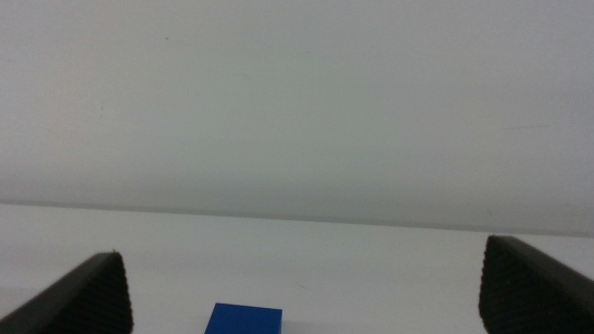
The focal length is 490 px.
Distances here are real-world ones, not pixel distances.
Length of the straight line joining the spot at pixel (128,225) and the spot at pixel (470,234)?
413 millimeters
the depth at the spot at pixel (229,46)?
576 millimeters
Tell me how far into the scene the spot at pixel (128,225) sits, measured from the camera.
570 millimeters
